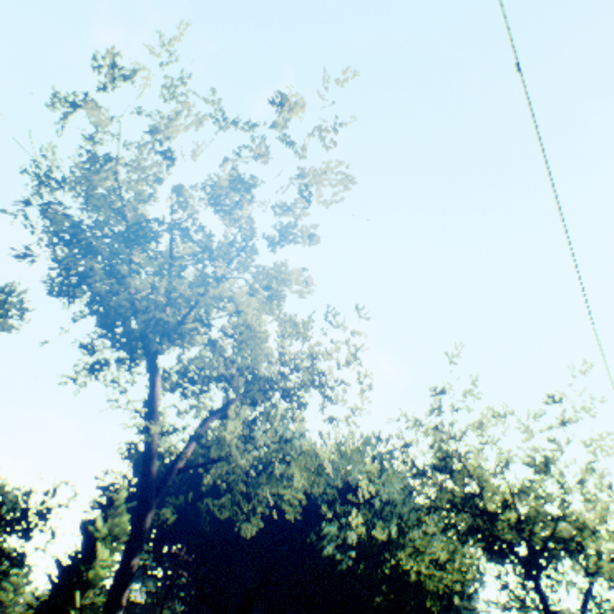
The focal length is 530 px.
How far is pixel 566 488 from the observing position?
37283 millimetres

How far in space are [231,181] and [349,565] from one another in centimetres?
5027

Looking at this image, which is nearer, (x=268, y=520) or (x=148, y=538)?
(x=268, y=520)

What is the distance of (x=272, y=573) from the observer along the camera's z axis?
65.6m

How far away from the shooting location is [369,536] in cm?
6208

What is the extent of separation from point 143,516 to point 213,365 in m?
5.43

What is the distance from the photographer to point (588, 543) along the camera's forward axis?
34.9 meters

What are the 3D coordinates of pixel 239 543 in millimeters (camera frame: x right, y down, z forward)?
(-7179, 25106, 61509)

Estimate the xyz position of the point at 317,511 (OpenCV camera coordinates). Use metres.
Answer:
(1.33, 22.62, 63.36)

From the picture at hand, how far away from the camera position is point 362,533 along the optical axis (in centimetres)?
5762

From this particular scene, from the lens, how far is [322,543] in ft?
190

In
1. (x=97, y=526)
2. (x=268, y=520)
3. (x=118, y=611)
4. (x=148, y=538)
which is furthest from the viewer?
(x=148, y=538)

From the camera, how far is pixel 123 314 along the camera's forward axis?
71.7 ft

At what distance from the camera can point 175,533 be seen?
68.2m

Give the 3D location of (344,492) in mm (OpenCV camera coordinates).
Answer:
(4448, 20979, 64805)

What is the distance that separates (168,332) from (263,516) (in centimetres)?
5231

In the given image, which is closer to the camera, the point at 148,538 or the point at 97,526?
the point at 97,526

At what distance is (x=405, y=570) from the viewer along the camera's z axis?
6041 centimetres

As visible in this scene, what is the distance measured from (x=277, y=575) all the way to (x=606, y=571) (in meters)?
36.7

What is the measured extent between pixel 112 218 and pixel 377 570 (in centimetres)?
5101

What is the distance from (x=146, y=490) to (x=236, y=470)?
2.86 metres

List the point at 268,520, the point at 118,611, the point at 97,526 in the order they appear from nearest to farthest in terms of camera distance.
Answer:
the point at 118,611 → the point at 97,526 → the point at 268,520

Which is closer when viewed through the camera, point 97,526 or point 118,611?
point 118,611
